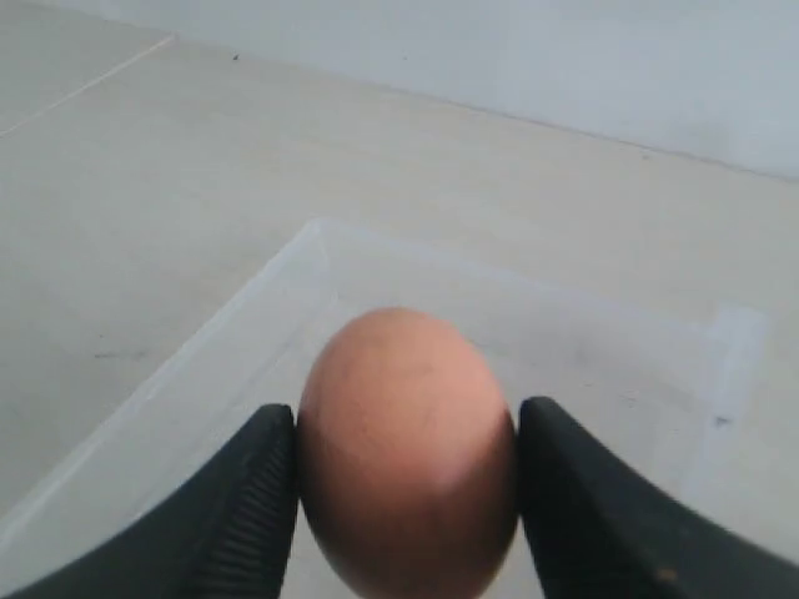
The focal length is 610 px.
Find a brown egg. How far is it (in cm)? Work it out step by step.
Position in the image: (406, 424)
Edge pixels: (300, 456), (513, 451)
Apparent span = √((513 − 300)² + (456 − 451)²) = 213 px
True span ≈ 3.8 cm
Depth = focal length × true span / apparent span = 610 × 3.8 / 213 = 10.9 cm
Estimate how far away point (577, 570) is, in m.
0.087
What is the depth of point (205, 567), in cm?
7.0
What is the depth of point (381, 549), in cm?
9.8
